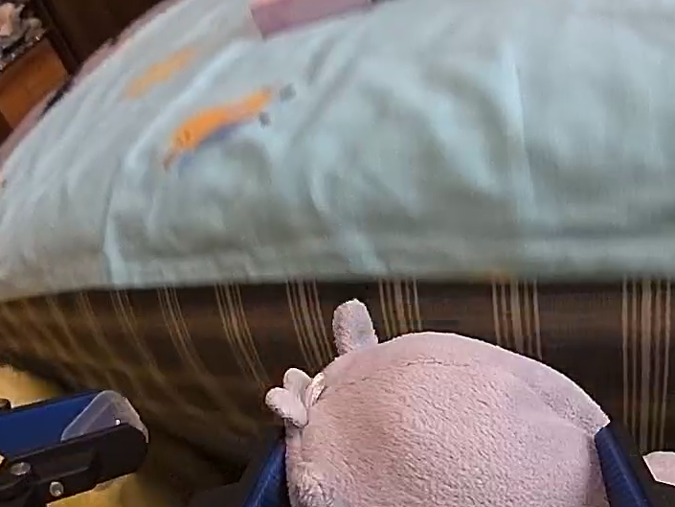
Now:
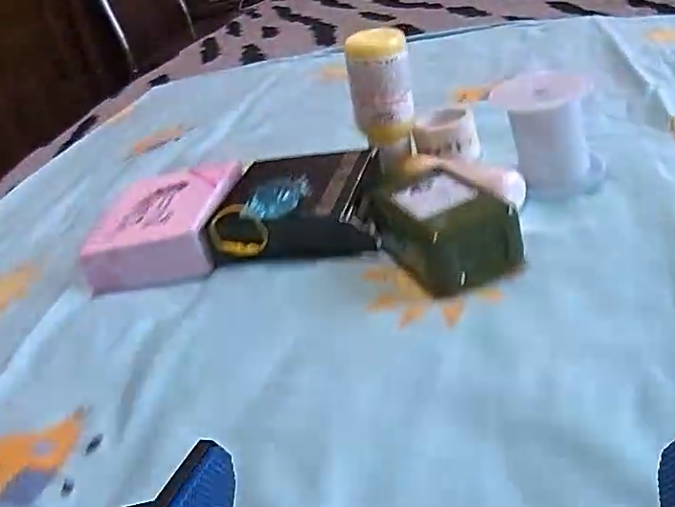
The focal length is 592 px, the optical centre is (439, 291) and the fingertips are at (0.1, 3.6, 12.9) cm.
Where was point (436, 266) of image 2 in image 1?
out of view
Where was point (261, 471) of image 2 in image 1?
[445, 60]
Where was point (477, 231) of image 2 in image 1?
out of view
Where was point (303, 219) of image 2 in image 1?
out of view
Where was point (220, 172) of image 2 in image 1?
out of view
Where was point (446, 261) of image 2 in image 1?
out of view
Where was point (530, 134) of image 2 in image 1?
out of view
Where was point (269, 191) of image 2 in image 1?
out of view
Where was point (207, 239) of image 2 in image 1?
out of view
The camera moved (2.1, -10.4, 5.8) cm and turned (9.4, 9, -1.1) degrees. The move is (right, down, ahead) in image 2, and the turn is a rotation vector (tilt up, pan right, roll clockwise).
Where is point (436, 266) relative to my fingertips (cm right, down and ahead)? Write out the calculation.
In image 1: out of view, so can't triangulate
Estimated depth ≈ 21.1 cm
Right of the camera = (x − centre x) × depth / focal length = (436 − 439) × 21.1 / 592 = -0.1 cm
Down from the camera = (y − centre y) × depth / focal length = (266 − 291) × 21.1 / 592 = -0.9 cm
From the fingertips = (right, down, depth) − fingertips = (-0.1, -0.9, 21.1) − (0.1, 3.6, 12.9) = (-0.2, -4.5, 8.2) cm
Between the fingers? no
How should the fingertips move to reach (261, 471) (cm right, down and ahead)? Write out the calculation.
In image 1: (445, 60)
Lens distortion: too large to triangulate
Estimated depth ≈ 16.1 cm
Right of the camera ≈ -5.2 cm
Down from the camera ≈ 5.2 cm
From the fingertips = (right, down, depth) − fingertips = (-5.2, 5.2, 16.1) − (0.1, 3.6, 12.9) = (-5.3, 1.6, 3.2) cm
Between the fingers? no
